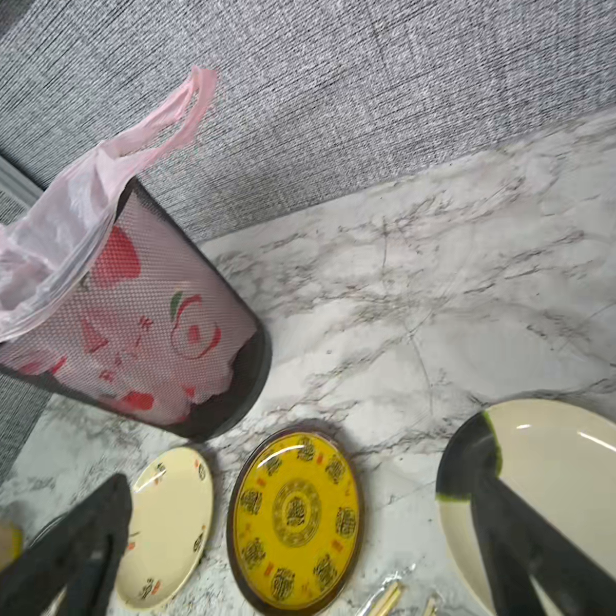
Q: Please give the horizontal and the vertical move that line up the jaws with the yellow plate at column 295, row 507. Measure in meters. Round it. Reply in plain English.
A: Slide 0.01 m left and 0.24 m down.
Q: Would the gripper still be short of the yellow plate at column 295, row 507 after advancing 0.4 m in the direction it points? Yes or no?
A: no
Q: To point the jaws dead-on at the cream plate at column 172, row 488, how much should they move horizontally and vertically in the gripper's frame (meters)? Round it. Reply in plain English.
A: Go 0.17 m left and 0.31 m down.
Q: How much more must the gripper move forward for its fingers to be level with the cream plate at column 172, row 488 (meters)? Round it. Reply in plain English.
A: The cream plate at column 172, row 488: 0.23 m.
